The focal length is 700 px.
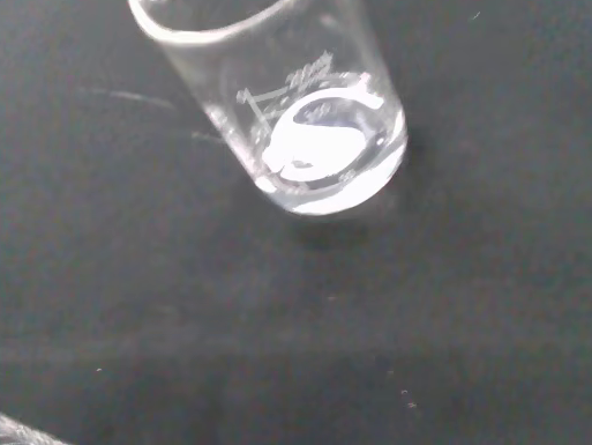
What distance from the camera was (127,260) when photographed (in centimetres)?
29.8

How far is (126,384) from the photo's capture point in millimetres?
265

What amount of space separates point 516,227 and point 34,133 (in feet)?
0.820

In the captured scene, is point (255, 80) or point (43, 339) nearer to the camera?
point (255, 80)

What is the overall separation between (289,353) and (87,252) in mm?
112

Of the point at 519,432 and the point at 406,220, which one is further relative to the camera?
the point at 406,220

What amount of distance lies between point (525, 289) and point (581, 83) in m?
0.089

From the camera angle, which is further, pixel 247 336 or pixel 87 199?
pixel 87 199

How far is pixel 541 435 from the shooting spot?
0.671ft

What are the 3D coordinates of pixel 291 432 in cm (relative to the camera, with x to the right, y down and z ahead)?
(-0.1, 6.8, 23.1)

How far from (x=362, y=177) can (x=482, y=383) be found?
0.088 m

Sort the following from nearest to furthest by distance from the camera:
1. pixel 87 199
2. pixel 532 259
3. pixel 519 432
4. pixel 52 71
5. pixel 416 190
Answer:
pixel 519 432 → pixel 532 259 → pixel 416 190 → pixel 87 199 → pixel 52 71

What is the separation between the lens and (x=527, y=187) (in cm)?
24.9

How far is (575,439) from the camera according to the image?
201 millimetres

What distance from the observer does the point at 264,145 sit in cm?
25.0

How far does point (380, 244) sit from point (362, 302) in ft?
0.077

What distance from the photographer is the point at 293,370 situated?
24.3cm

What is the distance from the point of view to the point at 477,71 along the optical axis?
0.939 ft

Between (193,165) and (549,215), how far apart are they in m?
0.153

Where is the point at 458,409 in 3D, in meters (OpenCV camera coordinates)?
(0.049, 0.057, 0.216)

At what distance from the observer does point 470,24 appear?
0.301 metres

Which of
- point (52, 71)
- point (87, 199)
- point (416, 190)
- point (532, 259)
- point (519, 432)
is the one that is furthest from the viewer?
point (52, 71)

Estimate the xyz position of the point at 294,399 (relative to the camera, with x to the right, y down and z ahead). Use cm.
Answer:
(0.0, 5.9, 23.7)
